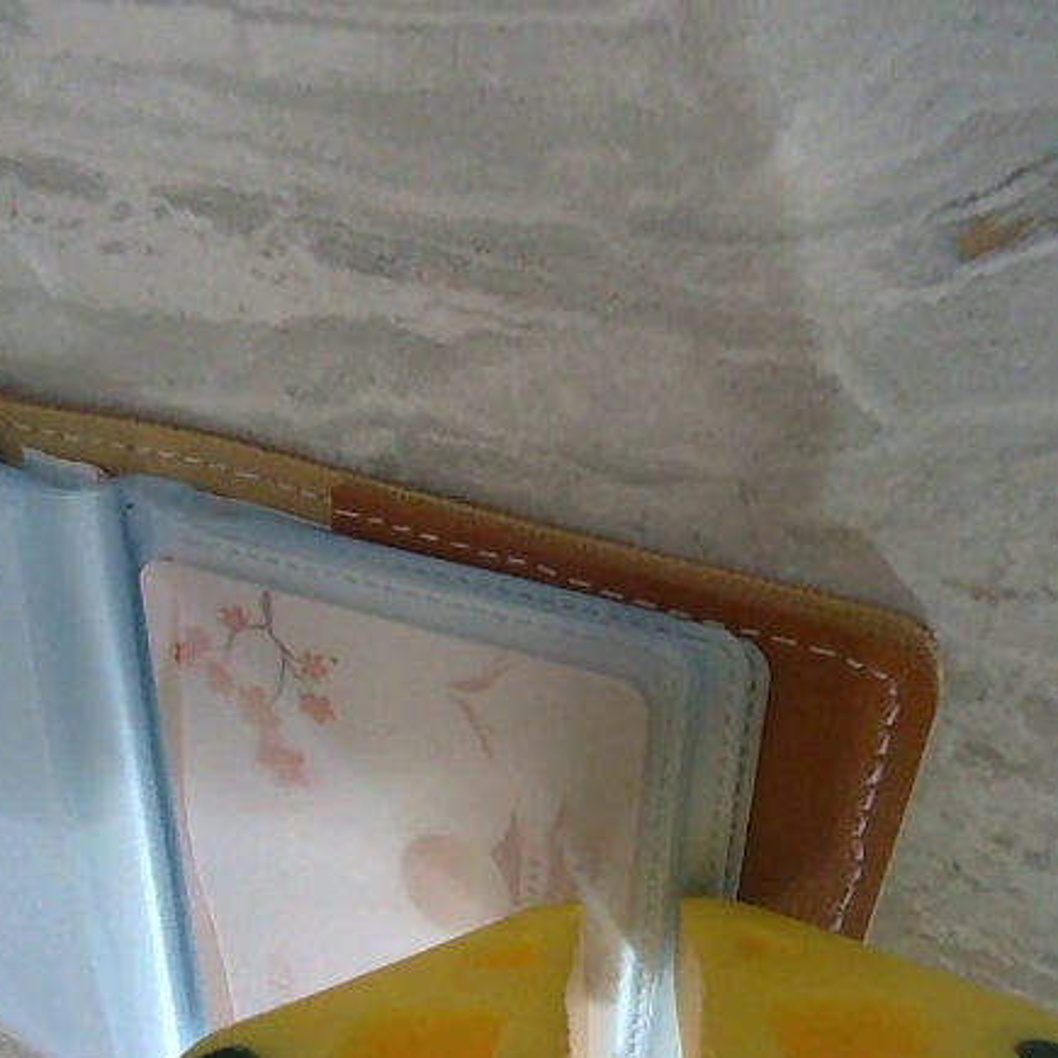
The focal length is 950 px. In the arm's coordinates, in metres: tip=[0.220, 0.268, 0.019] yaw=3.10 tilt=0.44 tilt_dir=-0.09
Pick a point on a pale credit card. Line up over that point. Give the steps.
Pale credit card: pixel (395, 779)
Where the gripper would land: (639, 944)
Error right in the picture ≈ -0.025 m
Error up in the picture ≈ 0.015 m
Picture right, in the arm's axes = (cos(yaw), sin(yaw)) = (cos(3.10), sin(3.10)) = (-0.999, 0.042)
Picture up, in the arm's axes = (-sin(yaw), cos(yaw)) = (-0.042, -0.999)
Move = error right · picture right + error up · picture up = -0.025 · (-0.999, 0.042) + 0.015 · (-0.042, -0.999) = (0.024, -0.016) m
Target = tip + move = (0.220, 0.268) + (0.024, -0.016) = (0.244, 0.252) m
Distance to move = √(0.024² + (-0.016)²) = 0.029 m
Lined up to begin with (within 0.02 m)? 0.029 ≥ 0.02, so no
